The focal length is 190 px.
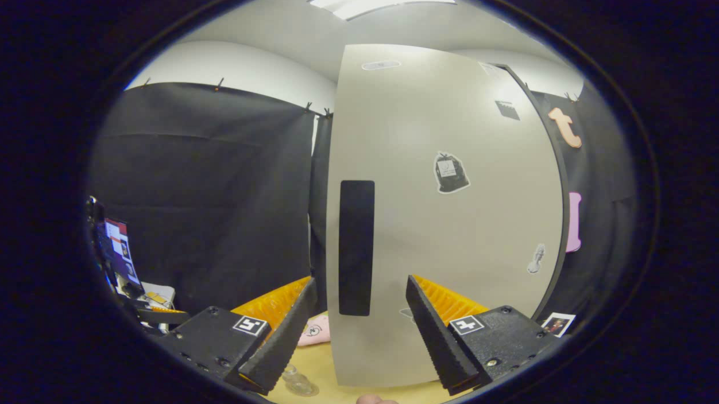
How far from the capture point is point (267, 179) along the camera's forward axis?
0.859m

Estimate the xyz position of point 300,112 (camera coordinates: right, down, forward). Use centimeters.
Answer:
(-38.2, -67.2, 103.2)

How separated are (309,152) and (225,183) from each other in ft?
1.847

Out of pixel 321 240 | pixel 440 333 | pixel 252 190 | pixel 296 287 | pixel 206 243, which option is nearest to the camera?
pixel 440 333

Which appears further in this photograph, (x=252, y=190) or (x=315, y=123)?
(x=315, y=123)

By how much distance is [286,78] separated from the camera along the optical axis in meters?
1.394

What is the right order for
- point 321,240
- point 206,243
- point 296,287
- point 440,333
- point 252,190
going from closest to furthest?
point 440,333 < point 296,287 < point 206,243 < point 252,190 < point 321,240

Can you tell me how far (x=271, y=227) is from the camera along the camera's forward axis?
0.849 meters

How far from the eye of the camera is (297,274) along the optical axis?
0.921 m

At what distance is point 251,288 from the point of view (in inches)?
27.00

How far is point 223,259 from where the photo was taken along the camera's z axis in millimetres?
605

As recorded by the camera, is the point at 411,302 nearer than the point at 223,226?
Yes

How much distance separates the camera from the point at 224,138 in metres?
0.652

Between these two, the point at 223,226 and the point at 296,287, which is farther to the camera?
the point at 223,226

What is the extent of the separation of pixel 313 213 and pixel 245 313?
3.304ft

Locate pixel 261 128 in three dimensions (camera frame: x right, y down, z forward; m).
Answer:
(-0.528, -0.456, 0.825)

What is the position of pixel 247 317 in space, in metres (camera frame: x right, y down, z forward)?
(-0.059, 0.068, 0.065)

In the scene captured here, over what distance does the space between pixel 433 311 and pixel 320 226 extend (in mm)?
1001

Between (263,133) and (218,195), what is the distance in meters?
0.450

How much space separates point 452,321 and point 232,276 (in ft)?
2.914

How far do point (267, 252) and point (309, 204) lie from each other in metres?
0.407

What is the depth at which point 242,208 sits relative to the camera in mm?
729

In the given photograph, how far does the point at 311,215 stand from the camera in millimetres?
1066
